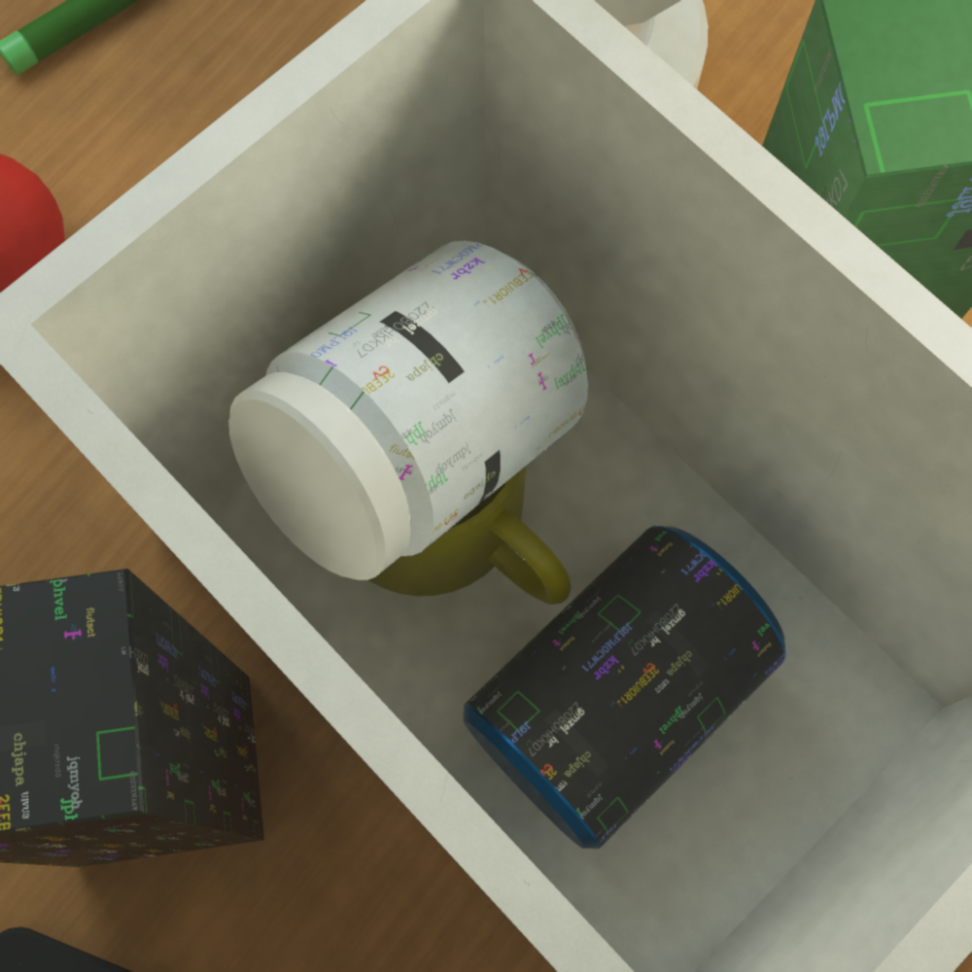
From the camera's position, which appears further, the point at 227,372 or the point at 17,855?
the point at 227,372

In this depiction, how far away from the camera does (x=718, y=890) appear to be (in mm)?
537

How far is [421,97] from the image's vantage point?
444 mm

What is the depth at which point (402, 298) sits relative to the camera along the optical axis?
431 millimetres

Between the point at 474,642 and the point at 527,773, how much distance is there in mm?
95

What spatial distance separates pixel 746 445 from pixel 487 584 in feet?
0.417

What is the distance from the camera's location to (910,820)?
0.430 metres

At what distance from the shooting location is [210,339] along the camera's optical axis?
461mm

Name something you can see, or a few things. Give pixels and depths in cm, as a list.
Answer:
- can (627, 682): 48.7 cm

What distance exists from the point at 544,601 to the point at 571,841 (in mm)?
99

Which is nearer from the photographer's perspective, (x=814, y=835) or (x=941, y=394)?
(x=941, y=394)

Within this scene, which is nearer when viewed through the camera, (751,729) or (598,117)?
(598,117)

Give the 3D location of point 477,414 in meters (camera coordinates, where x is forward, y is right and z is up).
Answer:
(0.420, -0.003, 0.022)

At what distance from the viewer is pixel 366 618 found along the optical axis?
569mm

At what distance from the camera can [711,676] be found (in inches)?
19.46

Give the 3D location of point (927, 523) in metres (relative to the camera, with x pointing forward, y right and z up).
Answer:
(0.447, 0.147, -0.012)

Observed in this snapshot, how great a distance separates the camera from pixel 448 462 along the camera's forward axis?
1.361ft

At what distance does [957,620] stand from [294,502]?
0.788ft
